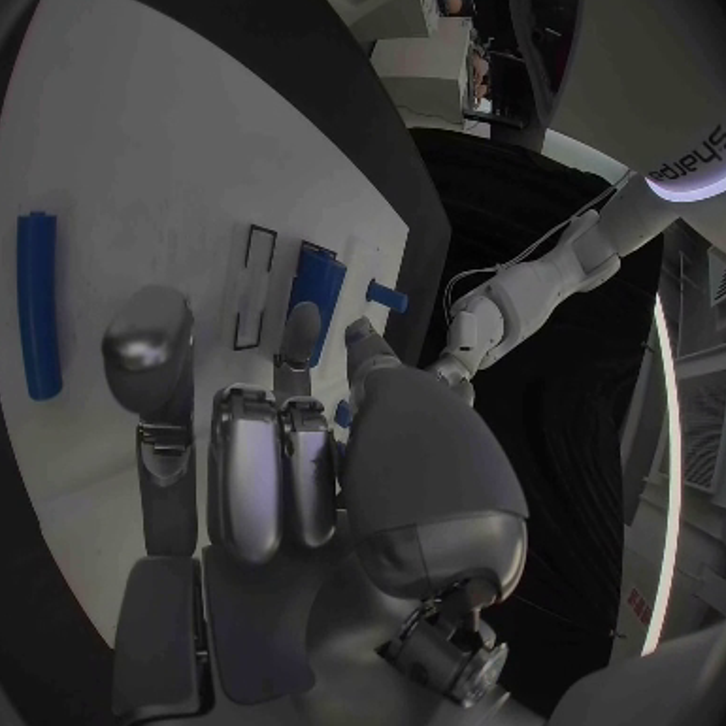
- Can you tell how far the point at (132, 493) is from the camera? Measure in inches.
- Around 3.4 in
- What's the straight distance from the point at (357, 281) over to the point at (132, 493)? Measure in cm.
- Around 22.7 cm
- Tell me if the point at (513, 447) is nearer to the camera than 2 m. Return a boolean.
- True
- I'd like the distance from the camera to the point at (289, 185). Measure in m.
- Around 0.138 m
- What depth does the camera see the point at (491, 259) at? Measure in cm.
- Around 120.7 cm
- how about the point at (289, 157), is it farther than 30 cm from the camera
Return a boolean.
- False
